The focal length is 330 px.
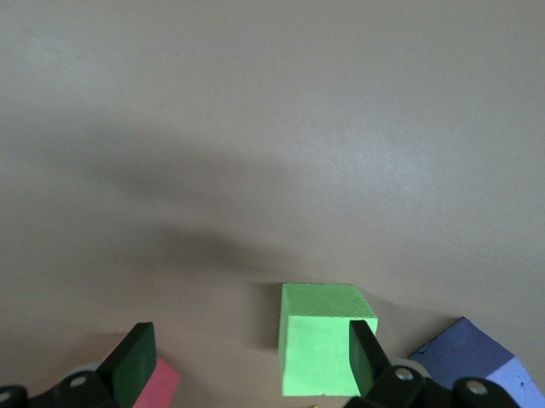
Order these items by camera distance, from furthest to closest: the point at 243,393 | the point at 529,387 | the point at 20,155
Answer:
the point at 243,393, the point at 20,155, the point at 529,387

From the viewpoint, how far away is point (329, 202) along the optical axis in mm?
266

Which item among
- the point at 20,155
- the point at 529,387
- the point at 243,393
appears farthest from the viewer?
the point at 243,393

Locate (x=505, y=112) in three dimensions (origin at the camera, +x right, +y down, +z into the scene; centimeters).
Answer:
(18.3, -7.4, 25.8)

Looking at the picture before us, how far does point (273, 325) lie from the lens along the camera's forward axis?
28.1 cm

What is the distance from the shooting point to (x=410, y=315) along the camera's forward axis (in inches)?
11.08

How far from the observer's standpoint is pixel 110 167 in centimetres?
26.0

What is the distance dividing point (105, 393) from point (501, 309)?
31.0cm

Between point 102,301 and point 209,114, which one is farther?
point 102,301

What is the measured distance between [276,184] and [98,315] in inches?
7.37

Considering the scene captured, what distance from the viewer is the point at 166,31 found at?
0.807 feet

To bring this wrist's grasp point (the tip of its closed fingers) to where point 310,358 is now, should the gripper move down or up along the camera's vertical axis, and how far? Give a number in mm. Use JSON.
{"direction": "down", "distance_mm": 44}

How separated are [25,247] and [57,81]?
13.7cm

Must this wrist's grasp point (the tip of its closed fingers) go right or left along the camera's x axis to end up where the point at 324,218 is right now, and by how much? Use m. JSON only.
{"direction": "right", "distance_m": 0.051}

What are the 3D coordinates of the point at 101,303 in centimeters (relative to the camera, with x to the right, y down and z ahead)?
(-14.6, 8.3, 27.6)

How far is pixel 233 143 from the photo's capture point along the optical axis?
25.8 centimetres

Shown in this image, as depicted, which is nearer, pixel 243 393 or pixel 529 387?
pixel 529 387

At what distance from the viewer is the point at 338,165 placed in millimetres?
262

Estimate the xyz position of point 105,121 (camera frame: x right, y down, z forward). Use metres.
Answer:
(-0.132, -0.065, 0.255)

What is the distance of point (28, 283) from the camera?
272 mm

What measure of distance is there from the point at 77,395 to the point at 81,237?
0.201 metres

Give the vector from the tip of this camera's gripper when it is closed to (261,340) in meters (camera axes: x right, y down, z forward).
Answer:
(0.000, 0.057, 0.119)

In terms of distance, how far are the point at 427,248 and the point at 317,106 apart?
5.83 inches

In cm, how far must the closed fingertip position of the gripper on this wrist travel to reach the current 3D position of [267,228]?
11.3

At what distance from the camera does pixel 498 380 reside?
22.8 cm

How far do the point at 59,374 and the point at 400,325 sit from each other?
30.0 cm

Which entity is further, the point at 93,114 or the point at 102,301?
the point at 102,301
